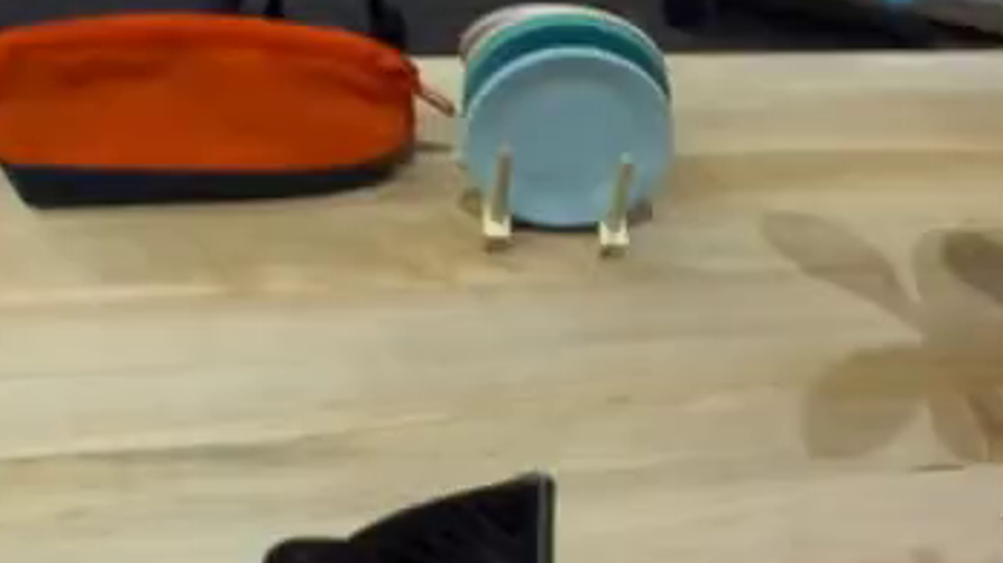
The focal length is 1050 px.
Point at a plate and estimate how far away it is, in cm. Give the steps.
Pixel: (570, 104)
Endpoints: (467, 136), (671, 136)
Size in the image = 671 - 467 = 204 px
Actual size: about 11.0 cm
Distance = focal length * actual size / size in the image = 1050 * 11.0 / 204 = 56.6 cm
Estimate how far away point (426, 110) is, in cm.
65.9
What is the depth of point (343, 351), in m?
0.569
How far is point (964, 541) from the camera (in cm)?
55.4
